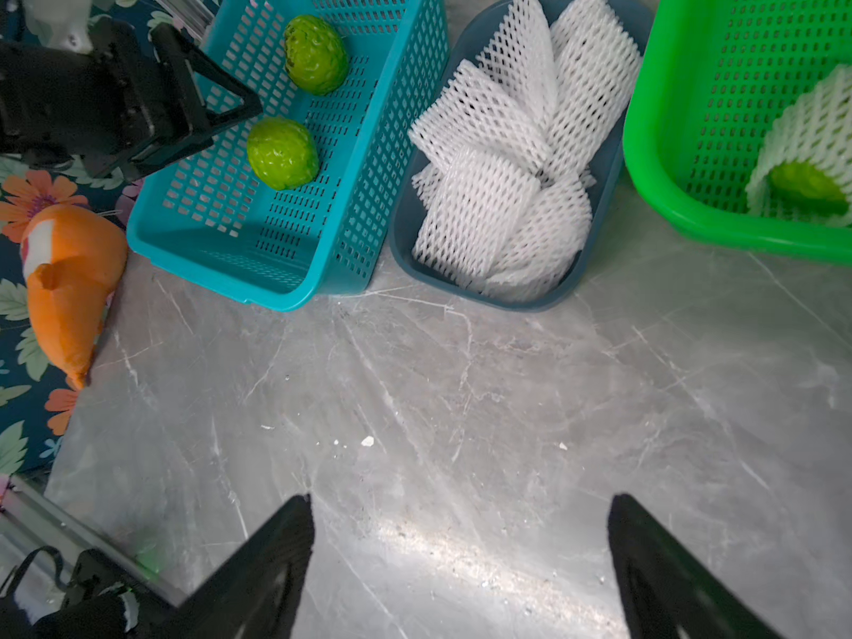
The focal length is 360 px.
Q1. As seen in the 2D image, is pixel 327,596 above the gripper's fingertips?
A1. no

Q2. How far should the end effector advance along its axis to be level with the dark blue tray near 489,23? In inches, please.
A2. 12.6in

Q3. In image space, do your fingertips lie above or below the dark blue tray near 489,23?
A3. below

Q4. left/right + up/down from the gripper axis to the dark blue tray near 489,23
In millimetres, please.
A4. 29mm right, 159mm up

